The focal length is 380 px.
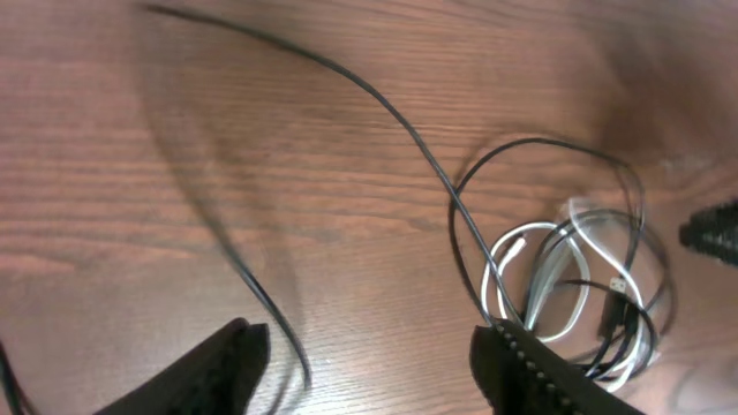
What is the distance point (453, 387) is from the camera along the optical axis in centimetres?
32.1

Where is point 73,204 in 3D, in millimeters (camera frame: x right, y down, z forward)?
(-200, -2, 248)

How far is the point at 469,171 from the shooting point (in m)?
0.34

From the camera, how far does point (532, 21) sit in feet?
1.23

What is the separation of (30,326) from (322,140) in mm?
230

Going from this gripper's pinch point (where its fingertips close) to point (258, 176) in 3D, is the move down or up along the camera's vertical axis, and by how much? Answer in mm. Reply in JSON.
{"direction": "up", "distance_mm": 57}

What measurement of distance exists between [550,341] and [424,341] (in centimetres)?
13.1

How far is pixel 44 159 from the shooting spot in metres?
0.24

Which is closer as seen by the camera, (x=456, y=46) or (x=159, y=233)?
(x=159, y=233)

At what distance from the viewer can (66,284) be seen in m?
0.24

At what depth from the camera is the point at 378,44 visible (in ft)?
1.06

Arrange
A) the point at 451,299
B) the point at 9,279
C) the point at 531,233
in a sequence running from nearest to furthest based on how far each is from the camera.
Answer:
the point at 9,279 → the point at 451,299 → the point at 531,233

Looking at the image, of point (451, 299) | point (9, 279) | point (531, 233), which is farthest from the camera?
point (531, 233)

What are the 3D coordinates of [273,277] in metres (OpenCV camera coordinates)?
(-0.074, 0.052, 0.283)

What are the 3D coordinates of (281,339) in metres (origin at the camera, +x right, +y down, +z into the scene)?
(-0.068, 0.099, 0.282)

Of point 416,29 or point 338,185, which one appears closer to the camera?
point 338,185

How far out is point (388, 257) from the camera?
31.1 centimetres

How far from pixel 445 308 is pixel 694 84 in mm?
414

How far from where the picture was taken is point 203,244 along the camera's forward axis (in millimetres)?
270

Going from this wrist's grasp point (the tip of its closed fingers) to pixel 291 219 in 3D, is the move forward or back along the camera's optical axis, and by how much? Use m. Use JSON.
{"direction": "forward", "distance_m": 0.195}

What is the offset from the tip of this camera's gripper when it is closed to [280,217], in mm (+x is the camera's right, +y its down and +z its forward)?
(-69, -27, 192)

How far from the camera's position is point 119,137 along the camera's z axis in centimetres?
25.9

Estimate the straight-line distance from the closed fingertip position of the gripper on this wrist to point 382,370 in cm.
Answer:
23.0

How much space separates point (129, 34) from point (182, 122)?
0.07m

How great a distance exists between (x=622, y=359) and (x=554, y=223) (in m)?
0.16

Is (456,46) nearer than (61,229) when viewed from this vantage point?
No

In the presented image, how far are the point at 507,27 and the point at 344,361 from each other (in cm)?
34.4
